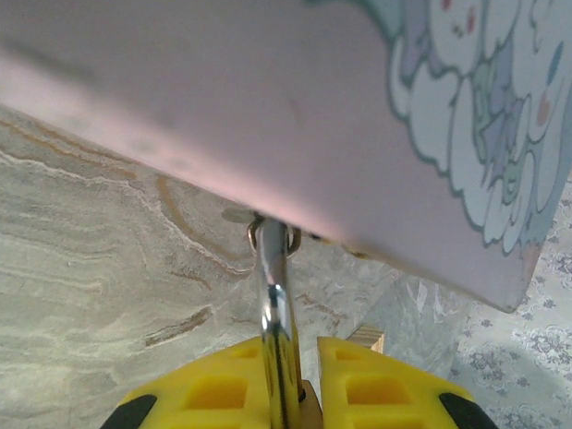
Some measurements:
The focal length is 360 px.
- range to point x=101, y=191: 87 millimetres.
- distance camera to point x=101, y=364: 99 millimetres.
- point x=97, y=231 depth (from camera): 89 millimetres.
- distance to point x=165, y=233 minus distance to point x=76, y=171: 22 millimetres.
- point x=301, y=258 camera depth: 156 millimetres.
- point x=350, y=388 camera distance: 68 millimetres.
